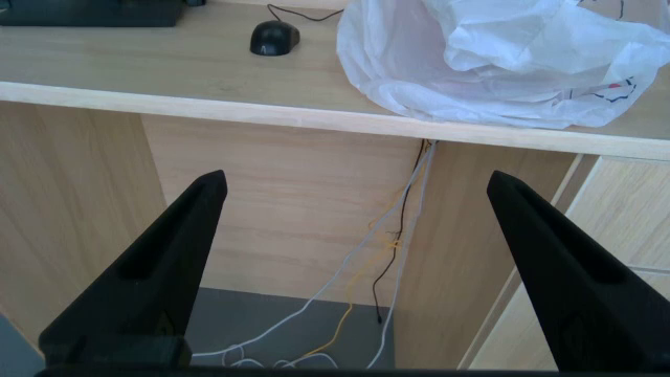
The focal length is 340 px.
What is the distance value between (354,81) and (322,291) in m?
0.903

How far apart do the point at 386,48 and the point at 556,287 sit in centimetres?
24.5

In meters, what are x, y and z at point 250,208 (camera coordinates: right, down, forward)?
(-0.220, 0.040, 0.936)

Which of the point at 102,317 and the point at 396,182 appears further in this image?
the point at 396,182

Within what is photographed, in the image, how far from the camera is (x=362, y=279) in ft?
3.420

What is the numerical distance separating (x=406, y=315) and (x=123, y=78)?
818 millimetres

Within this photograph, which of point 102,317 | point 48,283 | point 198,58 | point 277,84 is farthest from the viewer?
point 48,283

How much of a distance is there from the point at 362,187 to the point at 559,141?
592mm

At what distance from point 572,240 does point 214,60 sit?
35.6 centimetres

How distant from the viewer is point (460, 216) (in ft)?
1.867

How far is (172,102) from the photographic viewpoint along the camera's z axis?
0.844 feet

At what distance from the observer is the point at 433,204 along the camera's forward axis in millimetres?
717

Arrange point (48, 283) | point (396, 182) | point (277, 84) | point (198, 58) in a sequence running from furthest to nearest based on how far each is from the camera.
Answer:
point (396, 182), point (48, 283), point (198, 58), point (277, 84)

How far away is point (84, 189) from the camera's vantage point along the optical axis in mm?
650

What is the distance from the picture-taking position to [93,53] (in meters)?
0.350

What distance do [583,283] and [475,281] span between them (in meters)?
0.450

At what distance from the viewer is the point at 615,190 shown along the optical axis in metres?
0.302

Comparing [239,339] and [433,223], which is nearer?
[433,223]

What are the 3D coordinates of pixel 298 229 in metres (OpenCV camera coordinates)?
(-0.091, 0.100, 0.963)

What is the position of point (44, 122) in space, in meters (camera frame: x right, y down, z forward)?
(-0.467, -0.119, 0.553)

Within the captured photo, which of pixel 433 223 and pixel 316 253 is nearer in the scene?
pixel 433 223

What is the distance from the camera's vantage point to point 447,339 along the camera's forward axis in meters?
0.589

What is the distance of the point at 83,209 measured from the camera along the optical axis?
651mm
